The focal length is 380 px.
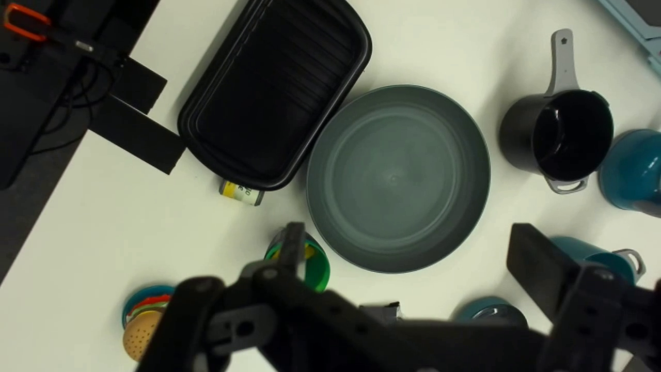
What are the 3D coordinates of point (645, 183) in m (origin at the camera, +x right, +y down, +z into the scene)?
(0.444, -0.005, 0.536)

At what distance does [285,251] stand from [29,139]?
442 mm

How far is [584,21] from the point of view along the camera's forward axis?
539 mm

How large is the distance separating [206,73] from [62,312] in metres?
0.363

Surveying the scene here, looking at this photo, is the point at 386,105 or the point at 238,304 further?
the point at 386,105

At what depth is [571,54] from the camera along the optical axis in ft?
1.575

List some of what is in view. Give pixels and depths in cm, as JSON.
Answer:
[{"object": "cup", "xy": [319, 269], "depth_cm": 46.3}]

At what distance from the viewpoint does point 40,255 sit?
473mm

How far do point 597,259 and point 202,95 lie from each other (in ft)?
1.911

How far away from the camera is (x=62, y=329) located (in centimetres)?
49.7

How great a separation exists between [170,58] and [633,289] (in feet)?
1.576

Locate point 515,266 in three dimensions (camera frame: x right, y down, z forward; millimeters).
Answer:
(74, 32, 153)

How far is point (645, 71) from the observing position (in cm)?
57.4

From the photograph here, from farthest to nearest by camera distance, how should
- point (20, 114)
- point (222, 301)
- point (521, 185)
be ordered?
1. point (521, 185)
2. point (20, 114)
3. point (222, 301)

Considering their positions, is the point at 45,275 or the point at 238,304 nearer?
the point at 238,304

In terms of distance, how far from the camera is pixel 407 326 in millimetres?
96

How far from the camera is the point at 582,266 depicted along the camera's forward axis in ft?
0.396

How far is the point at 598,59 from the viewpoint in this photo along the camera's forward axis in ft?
1.822
